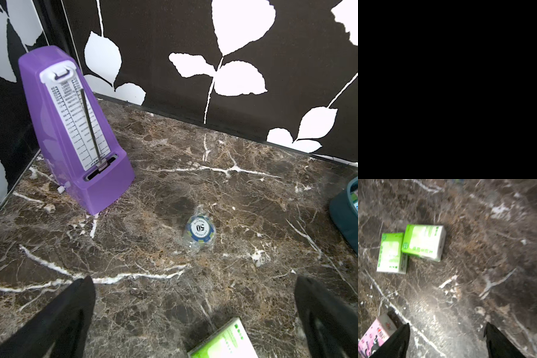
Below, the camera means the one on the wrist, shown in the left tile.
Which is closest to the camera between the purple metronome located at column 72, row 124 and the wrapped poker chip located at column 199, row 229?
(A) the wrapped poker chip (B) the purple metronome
B

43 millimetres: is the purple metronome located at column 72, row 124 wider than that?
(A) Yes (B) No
A

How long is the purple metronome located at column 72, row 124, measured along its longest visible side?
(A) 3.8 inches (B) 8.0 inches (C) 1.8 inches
B

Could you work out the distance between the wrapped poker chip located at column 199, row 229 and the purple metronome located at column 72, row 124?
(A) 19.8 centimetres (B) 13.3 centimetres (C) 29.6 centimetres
A

